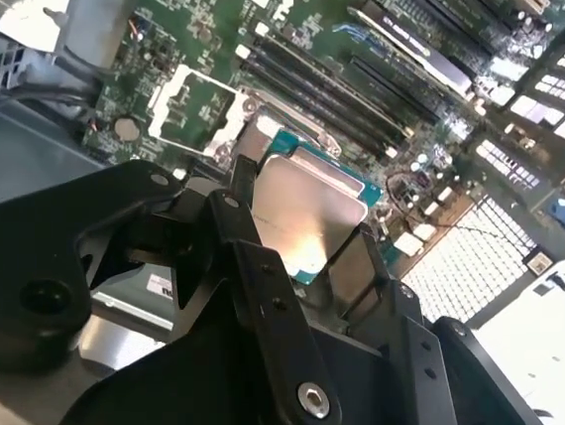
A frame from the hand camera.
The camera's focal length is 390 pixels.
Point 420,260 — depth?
Approx. 35.7 cm.
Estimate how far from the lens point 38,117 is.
Approx. 34.8 cm.
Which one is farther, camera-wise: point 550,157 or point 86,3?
Point 86,3.
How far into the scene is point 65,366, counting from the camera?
Approx. 6.1 cm.
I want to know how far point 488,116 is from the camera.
Approx. 32.2 cm.
